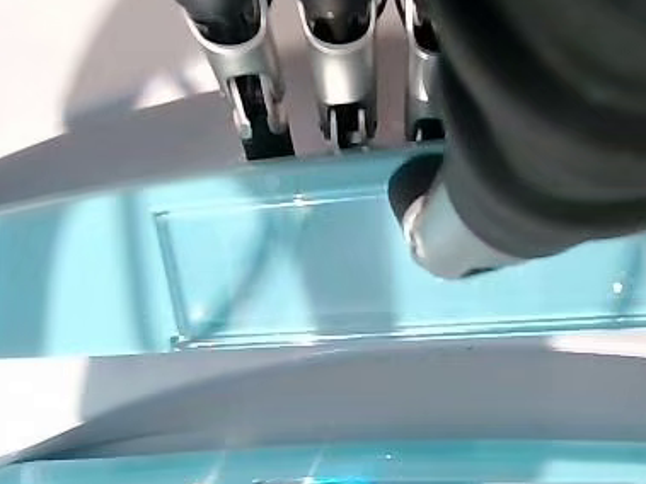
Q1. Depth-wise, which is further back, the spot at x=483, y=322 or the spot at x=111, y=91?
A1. spot at x=111, y=91

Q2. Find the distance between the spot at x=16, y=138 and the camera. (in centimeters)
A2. 18.2

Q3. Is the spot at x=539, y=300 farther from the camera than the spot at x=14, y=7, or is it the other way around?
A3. spot at x=14, y=7

